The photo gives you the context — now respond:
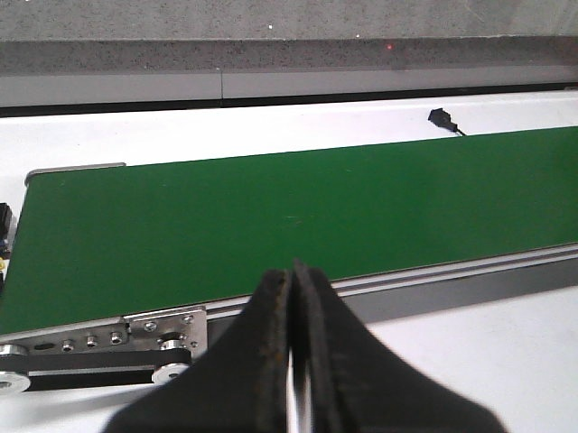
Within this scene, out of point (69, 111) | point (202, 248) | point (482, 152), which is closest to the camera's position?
point (202, 248)

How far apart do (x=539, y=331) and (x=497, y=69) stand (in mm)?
407

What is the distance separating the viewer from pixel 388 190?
1.294 ft

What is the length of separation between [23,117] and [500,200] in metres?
0.53

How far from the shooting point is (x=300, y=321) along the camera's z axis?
0.361ft

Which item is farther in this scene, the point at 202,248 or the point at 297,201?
the point at 297,201

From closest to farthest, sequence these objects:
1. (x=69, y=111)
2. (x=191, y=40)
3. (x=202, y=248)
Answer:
(x=202, y=248), (x=191, y=40), (x=69, y=111)

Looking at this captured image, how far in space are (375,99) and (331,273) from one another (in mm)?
376

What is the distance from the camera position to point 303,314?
0.10 metres

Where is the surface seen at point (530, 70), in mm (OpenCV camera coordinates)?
(358, -187, 663)

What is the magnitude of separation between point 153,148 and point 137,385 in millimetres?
273

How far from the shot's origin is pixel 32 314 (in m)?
0.28

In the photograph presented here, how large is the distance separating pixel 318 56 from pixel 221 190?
0.27 m

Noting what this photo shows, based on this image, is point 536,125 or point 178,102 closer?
point 178,102

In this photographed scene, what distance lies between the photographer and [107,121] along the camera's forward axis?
0.54 meters

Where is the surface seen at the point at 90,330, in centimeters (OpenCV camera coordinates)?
(-12.5, 8.4, 28.1)

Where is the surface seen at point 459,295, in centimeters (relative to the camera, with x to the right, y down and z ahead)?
(15.1, 8.8, 39.7)

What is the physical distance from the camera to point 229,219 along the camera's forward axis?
35.5 centimetres

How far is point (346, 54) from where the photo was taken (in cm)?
56.4

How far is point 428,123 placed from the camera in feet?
1.97

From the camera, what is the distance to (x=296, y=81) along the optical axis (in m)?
0.58

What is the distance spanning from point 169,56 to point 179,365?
0.36 metres

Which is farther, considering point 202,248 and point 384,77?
point 384,77
